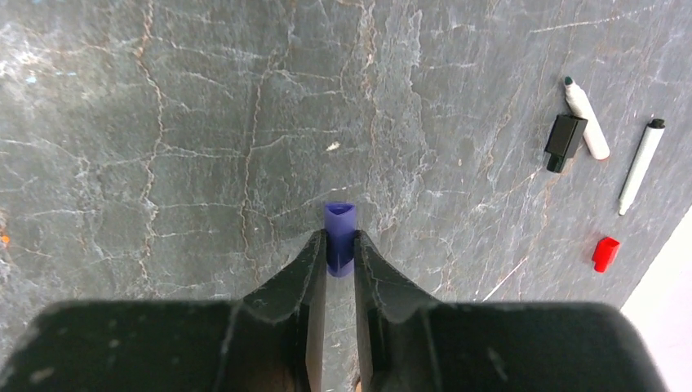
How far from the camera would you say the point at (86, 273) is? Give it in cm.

The depth is 11.7 cm.

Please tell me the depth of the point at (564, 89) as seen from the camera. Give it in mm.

195 mm, roughly.

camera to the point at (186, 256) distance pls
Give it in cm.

Roughly 13.1 cm from the viewpoint.

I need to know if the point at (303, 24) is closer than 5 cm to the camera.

No.

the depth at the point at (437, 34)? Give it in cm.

It's about 14.1 cm away.

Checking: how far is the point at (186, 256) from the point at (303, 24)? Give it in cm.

I'd say 9.3 cm.

